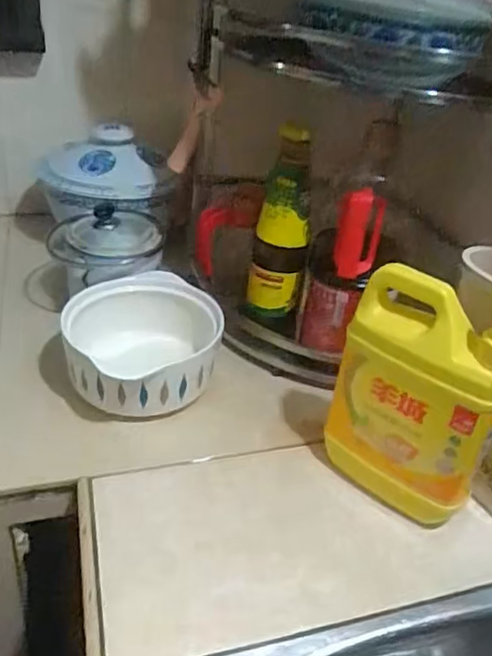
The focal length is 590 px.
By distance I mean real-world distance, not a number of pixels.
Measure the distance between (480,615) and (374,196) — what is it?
0.394m

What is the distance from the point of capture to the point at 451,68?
54.1 cm

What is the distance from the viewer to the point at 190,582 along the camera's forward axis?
50.7 centimetres

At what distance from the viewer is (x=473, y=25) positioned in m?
0.493

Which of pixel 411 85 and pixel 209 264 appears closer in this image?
pixel 411 85

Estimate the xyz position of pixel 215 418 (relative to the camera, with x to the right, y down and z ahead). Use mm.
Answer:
(-34, 100, 670)

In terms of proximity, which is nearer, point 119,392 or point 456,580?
point 456,580

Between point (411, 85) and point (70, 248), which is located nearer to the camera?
point (411, 85)

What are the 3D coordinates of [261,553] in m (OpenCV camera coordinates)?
(0.014, 0.198, 0.533)

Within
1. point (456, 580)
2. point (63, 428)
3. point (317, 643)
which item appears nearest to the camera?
point (317, 643)

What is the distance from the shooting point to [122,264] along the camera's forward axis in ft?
2.394

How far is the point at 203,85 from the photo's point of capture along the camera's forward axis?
703 millimetres

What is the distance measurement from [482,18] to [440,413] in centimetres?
33.8

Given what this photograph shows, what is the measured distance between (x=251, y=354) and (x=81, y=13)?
580 millimetres

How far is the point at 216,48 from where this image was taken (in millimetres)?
645

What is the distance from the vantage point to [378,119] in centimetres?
58.8

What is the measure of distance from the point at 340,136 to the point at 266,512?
398 mm

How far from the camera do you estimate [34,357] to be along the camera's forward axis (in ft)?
2.507

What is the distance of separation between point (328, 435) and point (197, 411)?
157 mm

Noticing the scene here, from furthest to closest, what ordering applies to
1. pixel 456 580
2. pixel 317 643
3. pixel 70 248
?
pixel 70 248 > pixel 456 580 > pixel 317 643

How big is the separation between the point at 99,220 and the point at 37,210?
1.107 ft

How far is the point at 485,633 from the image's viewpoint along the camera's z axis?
51.5 centimetres

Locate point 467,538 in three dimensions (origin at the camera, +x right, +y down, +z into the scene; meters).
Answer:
(0.210, 0.199, 0.564)
